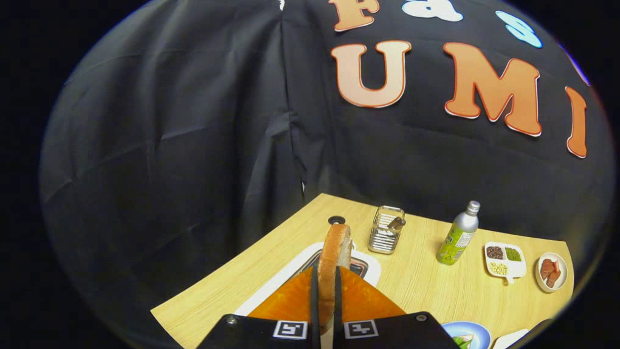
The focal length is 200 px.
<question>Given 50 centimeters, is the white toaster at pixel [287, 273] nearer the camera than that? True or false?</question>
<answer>true</answer>
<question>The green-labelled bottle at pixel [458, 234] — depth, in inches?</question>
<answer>approximately 13 inches</answer>
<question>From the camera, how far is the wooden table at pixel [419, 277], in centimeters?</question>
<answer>approximately 34 centimeters</answer>
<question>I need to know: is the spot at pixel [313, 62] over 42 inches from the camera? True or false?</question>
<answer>false</answer>
